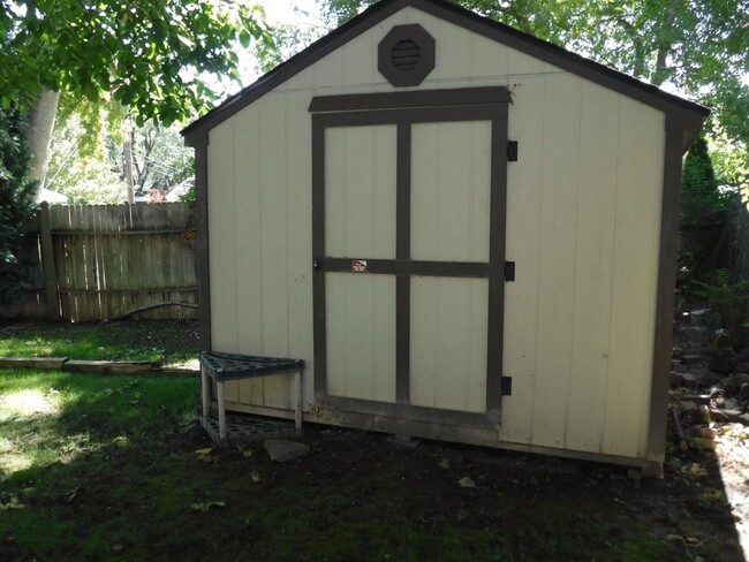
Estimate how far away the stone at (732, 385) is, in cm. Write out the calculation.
Endpoints: (734, 373), (734, 396)
Real size ≈ 20.8 cm
Size in pixels = 396 − 373 = 23 px
Focal length ≈ 620 px
Distance = focal length × real size ÷ size in pixels = 620 × 20.8 ÷ 23 = 560.7 cm
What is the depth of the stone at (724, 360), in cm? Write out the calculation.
Endpoints: (708, 361), (737, 361)
Real size ≈ 28.9 cm
Size in pixels = 737 − 708 = 29 px
Distance = focal length × real size ÷ size in pixels = 620 × 28.9 ÷ 29 = 617.9 cm
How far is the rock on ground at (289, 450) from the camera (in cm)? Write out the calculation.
Endpoints: (264, 449), (310, 449)
Real size ≈ 33.3 cm
Size in pixels = 310 − 264 = 46 px
Distance = focal length × real size ÷ size in pixels = 620 × 33.3 ÷ 46 = 448.8 cm
